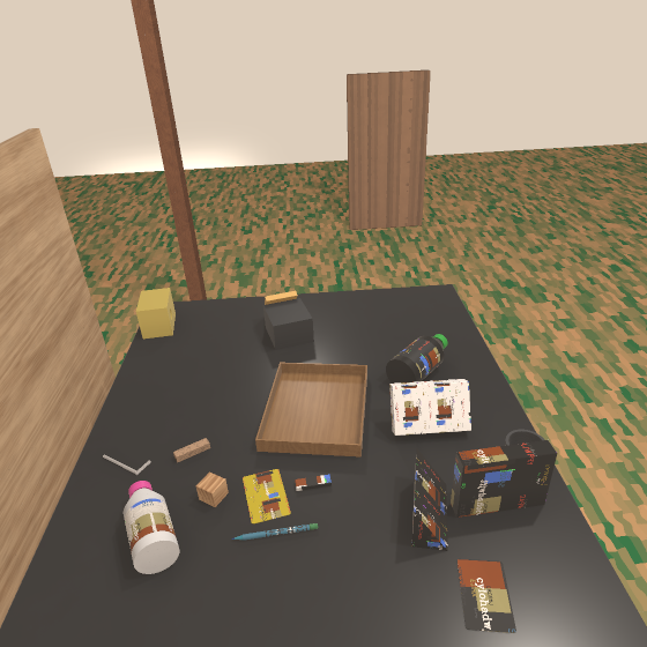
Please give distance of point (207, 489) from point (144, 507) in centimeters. 8.6cm
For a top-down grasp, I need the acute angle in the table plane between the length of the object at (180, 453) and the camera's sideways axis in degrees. 32 deg
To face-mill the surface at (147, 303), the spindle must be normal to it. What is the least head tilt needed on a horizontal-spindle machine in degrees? 90 deg
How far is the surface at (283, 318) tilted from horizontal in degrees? 2 deg
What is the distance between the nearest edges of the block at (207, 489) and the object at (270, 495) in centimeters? 2.3cm
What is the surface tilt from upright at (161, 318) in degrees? 0 deg
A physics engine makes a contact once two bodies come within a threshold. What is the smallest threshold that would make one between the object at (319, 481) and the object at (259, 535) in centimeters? 6.2cm
